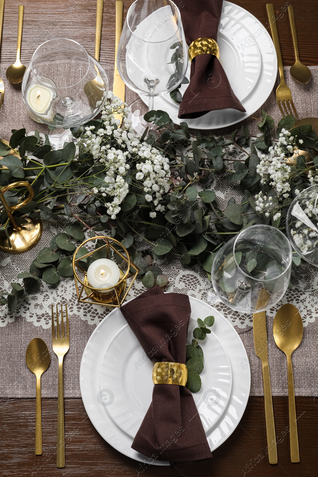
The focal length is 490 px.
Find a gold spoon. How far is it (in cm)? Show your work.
Location: (288, 346)
Edges: (287, 303), (294, 461)
Size in the image = sqrt((294 - 287)**2 + (461 - 303)**2) = 158 px
Physical size ~ 22.1 cm
Depth = focal length * physical size / size in the image = 490 * 22.1 / 158 = 68.5 cm
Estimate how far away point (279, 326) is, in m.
0.683
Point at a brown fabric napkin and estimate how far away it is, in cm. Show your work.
Location: (168, 400)
Edges: (155, 287), (177, 461)
Size in the image = sqrt((177 - 155)**2 + (461 - 287)**2) = 175 px
Physical size ~ 22.1 cm
Depth = focal length * physical size / size in the image = 490 * 22.1 / 175 = 61.9 cm
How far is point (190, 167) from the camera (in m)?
0.693
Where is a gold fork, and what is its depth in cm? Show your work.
Location: (60, 353)
Edges: (60, 306), (60, 466)
Size in the image = 466 - 306 = 160 px
Physical size ~ 21.3 cm
Depth = focal length * physical size / size in the image = 490 * 21.3 / 160 = 65.2 cm
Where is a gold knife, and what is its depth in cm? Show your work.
Location: (265, 368)
Edges: (261, 289), (272, 462)
Size in the image = sqrt((272 - 261)**2 + (462 - 289)**2) = 173 px
Physical size ~ 23.4 cm
Depth = focal length * physical size / size in the image = 490 * 23.4 / 173 = 66.3 cm
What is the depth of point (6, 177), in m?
0.676
